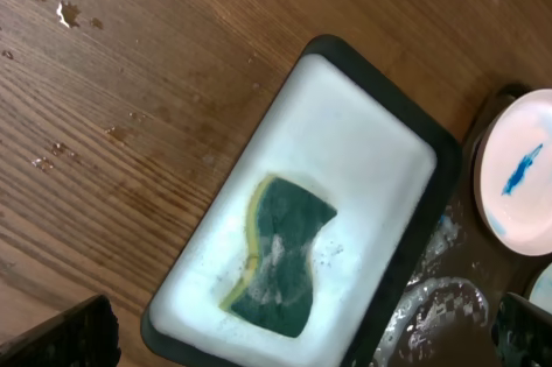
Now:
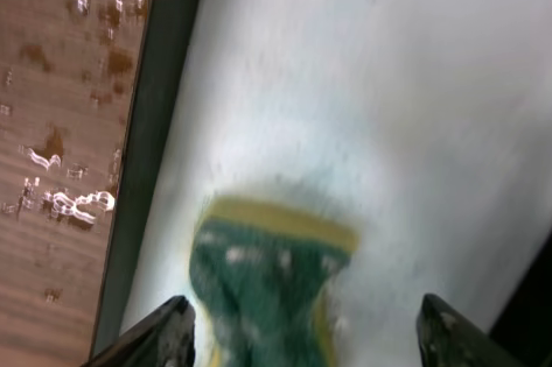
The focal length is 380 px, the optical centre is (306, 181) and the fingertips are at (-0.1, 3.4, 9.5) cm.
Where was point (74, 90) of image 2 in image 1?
[177, 134]
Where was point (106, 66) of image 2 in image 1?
[199, 128]
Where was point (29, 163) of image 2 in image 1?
[131, 167]
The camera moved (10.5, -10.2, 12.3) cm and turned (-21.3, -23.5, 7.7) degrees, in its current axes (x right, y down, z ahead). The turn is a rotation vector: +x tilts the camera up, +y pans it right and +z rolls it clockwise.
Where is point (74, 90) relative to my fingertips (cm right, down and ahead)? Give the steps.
Same point in image 1: (177, 134)
Lens distortion: small
Without the rotation = (177, 134) rotated by (21.3, 23.5, -7.7) degrees = (318, -9)
Disparity in x = 318 − 74 = 244 px
Pixels from centre = 318 − 306 = 12 px
Depth = (focal length × move right − pixels from centre × move ahead) / disparity = (380 × 10.5 − 12 × 12.3) / 244 = (3990 − 147.6) / 244 = 3842.4 / 244 = 15.7 cm
Right of the camera = (x − centre x) × depth / focal length = (74 − 306) × 15.7 / 380 = -9.6 cm
Down from the camera = (y − centre y) × depth / focal length = (90 − 181) × 15.7 / 380 = -3.8 cm
From the fingertips = (right, down, depth) − fingertips = (-9.6, -3.8, 15.7) − (-0.1, 3.4, 9.5) = (-9.5, -7.2, 6.2) cm
Between the fingers? no
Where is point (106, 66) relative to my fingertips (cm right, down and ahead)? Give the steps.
Same point in image 1: (199, 128)
Lens distortion: small
Without the rotation = (199, 128) rotated by (21.3, 23.5, -7.7) degrees = (339, -22)
Disparity in x = 339 − 106 = 233 px
Pixels from centre = 339 − 306 = 33 px
Depth = (focal length × move right − pixels from centre × move ahead) / disparity = (380 × 10.5 − 33 × 12.3) / 233 = (3990 − 405.9) / 233 = 3584.1 / 233 = 15.4 cm
Right of the camera = (x − centre x) × depth / focal length = (106 − 306) × 15.4 / 380 = -8.1 cm
Down from the camera = (y − centre y) × depth / focal length = (66 − 181) × 15.4 / 380 = -4.7 cm
From the fingertips = (right, down, depth) − fingertips = (-8.1, -4.7, 15.4) − (-0.1, 3.4, 9.5) = (-8.0, -8.1, 5.9) cm
Between the fingers? no
